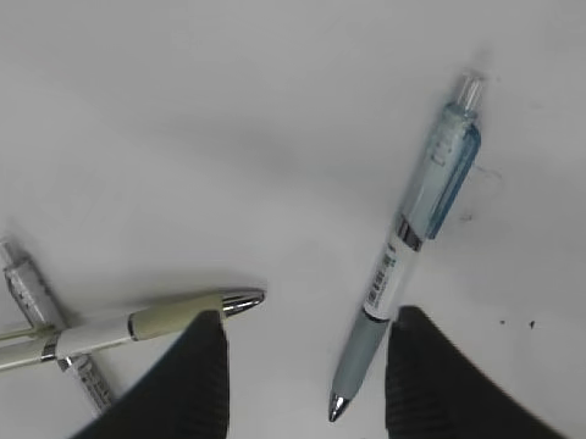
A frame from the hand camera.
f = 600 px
How far should the hand move laterally to line up with the blue pen located at (454,138)?
a) left: 53 mm
b) right: 53 mm
b
Along the approach vector, what's the offset from the TCP to the blue pen located at (454,138)?
a) 91 mm
b) 151 mm
a
